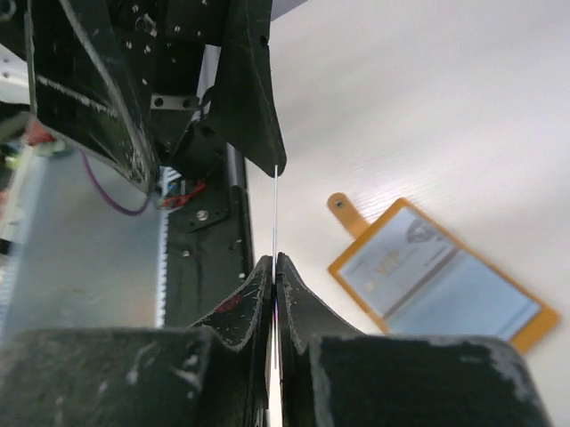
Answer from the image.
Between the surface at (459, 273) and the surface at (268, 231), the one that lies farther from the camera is the surface at (268, 231).
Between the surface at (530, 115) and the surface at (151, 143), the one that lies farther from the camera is the surface at (530, 115).
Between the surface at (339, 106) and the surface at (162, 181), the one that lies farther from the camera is the surface at (162, 181).
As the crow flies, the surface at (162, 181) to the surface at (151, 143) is 16.4 inches.
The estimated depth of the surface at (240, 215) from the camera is 17.1 inches.
